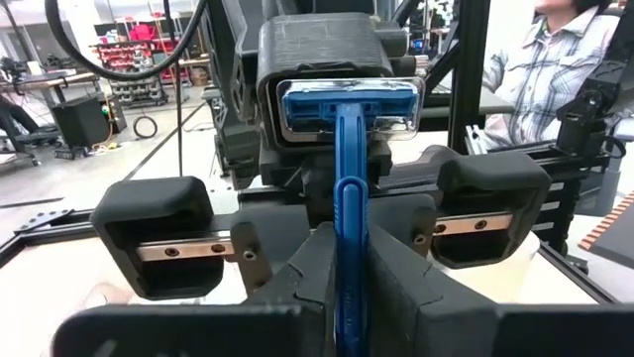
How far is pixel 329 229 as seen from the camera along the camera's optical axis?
0.101 meters

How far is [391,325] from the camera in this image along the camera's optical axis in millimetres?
75

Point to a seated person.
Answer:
(570,59)

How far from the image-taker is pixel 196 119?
4.174 m

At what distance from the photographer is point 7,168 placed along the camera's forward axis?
3.358 metres

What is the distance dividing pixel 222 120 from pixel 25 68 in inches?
182.59

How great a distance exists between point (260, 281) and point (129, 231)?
0.058 meters

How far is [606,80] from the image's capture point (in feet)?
1.701

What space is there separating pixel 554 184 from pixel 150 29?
5116mm

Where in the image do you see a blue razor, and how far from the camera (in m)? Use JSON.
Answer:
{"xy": [347, 183], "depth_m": 0.092}

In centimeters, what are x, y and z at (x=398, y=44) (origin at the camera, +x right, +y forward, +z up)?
(3.0, 12.1, 5.2)

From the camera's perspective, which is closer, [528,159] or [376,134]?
[376,134]

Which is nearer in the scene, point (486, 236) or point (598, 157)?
point (486, 236)

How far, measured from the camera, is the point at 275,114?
0.375 ft

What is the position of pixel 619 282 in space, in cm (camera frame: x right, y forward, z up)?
(123.8, 131.3, -41.5)

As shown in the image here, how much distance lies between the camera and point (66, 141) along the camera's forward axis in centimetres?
344.6

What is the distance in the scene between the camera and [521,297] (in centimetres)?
32.7

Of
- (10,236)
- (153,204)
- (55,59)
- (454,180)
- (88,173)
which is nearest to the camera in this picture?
(153,204)

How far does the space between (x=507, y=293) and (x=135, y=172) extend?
3.281 metres
